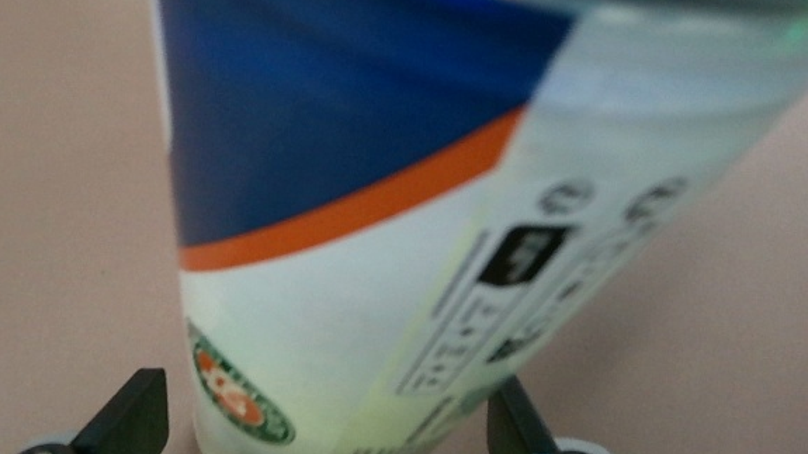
### Is the can at (359, 208) within a radius of 5 cm around the gripper fingertips? Write 1 for yes and 0 for no.
0

